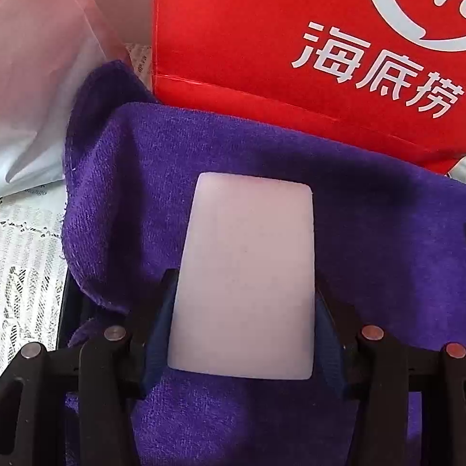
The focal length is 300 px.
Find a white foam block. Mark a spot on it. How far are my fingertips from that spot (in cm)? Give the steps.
Where the fingertips would meet: pixel (242, 278), depth: about 13.1 cm
White foam block: pixel (243, 311), depth: about 10.2 cm
Ahead = object depth - fingertip depth = 10.2 - 13.1 = -2.9 cm
Right of the fingertips: about 0.1 cm
Down from the fingertips: about 0.5 cm
Total distance = sqrt(ahead^2 + right^2 + down^2) = sqrt((-2.9)^2 + 0.1^2 + 0.5^2) = 2.9 cm
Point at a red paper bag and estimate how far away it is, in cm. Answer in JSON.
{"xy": [392, 13], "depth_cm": 9.1}
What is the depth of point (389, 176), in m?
0.173
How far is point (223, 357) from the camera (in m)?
0.094
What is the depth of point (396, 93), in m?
0.129
